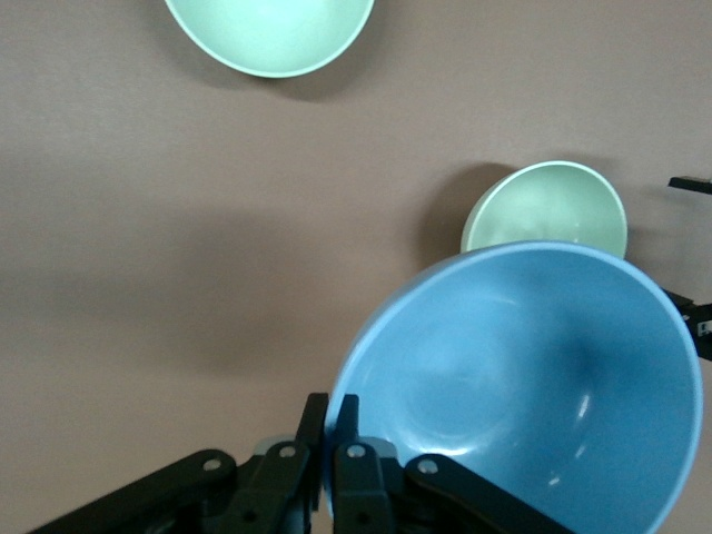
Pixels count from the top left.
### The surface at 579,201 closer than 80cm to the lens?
Yes

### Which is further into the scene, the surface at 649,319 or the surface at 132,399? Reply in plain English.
It's the surface at 132,399.

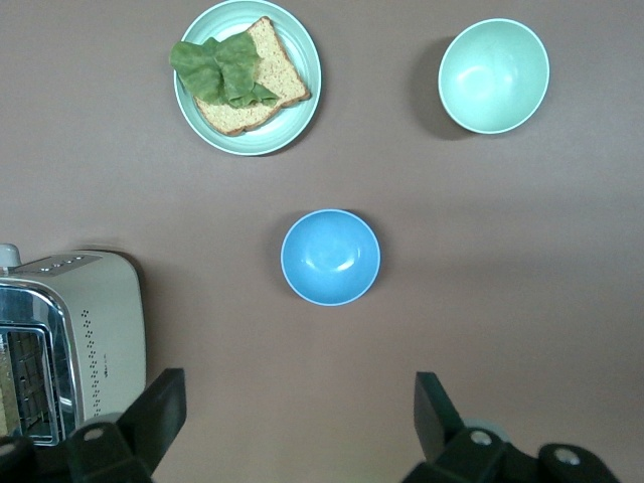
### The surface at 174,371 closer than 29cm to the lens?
Yes

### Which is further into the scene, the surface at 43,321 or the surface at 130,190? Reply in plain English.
It's the surface at 130,190.

